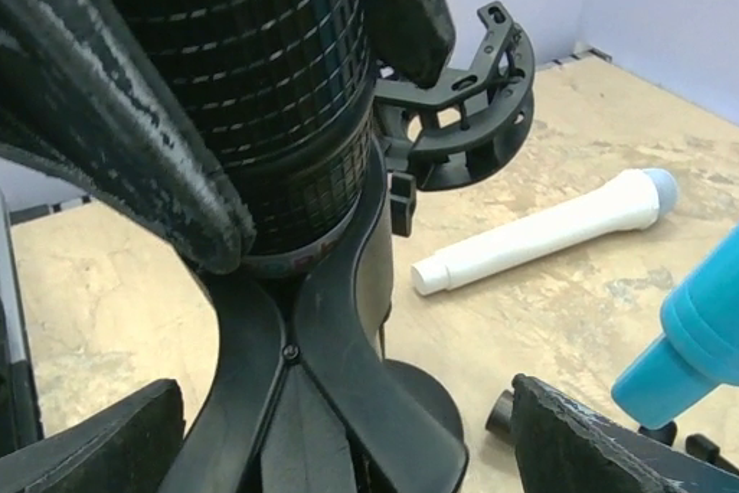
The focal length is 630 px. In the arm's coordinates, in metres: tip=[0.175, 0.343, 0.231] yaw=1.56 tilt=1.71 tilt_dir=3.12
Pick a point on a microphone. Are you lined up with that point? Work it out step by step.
Microphone: at (627, 205)
Spot straight below the gripper: (340, 426)
Error right in the image ≈ 0.217 m
Error up in the image ≈ 0.344 m
Image right, in the arm's axes = (cos(yaw), sin(yaw)) = (cos(1.56), sin(1.56)) = (0.011, 1.000)
Image up, in the arm's axes = (-sin(yaw), cos(yaw)) = (-1.000, 0.011)
Move = error right × image right + error up × image up = 0.217 × (0.011, 1.000) + 0.344 × (-1.000, 0.011) = (-0.342, 0.221) m
New position = tip + move = (0.175, 0.343) + (-0.342, 0.221) = (-0.167, 0.564) m
Distance to move = √((-0.342)² + 0.221²) = 0.407 m
Lined up (within 0.02 m)? 0.407 ≥ 0.02, so no
